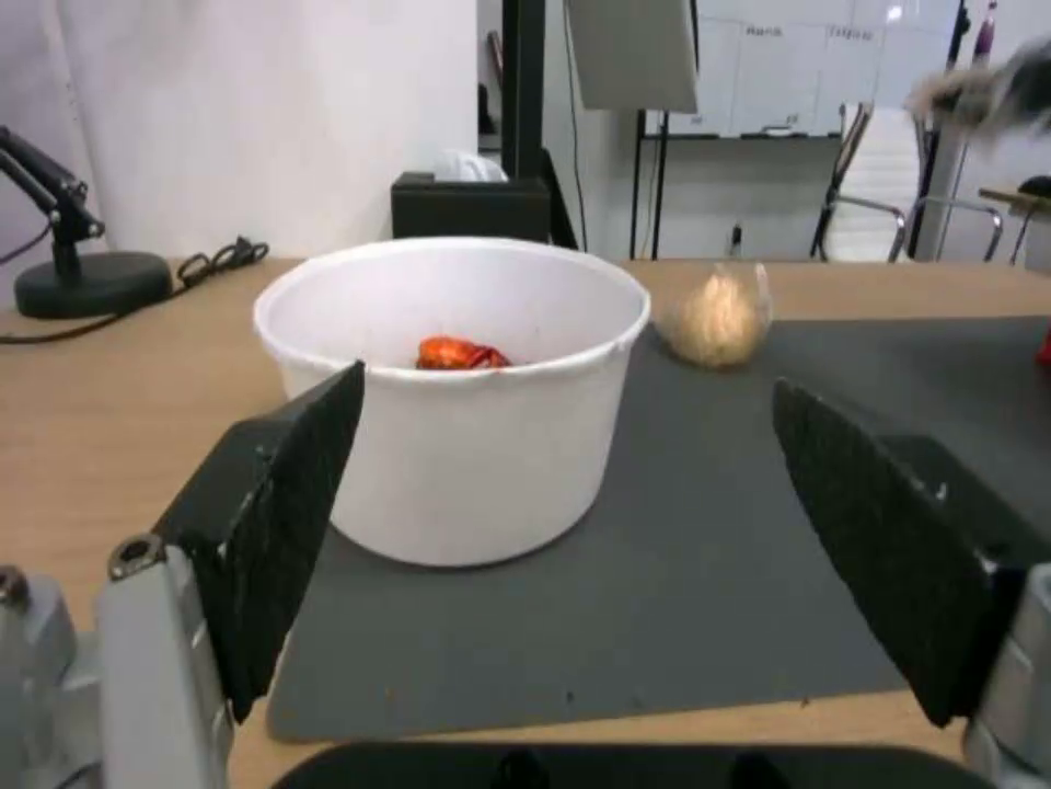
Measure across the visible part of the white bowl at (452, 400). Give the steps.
True span ~ 21.8 cm
Edge pixels: (452, 238), (452, 564)
Span in pixels = 564 - 238 = 326 px
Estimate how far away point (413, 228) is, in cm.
66.5
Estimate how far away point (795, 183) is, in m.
3.036
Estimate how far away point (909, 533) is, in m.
0.083
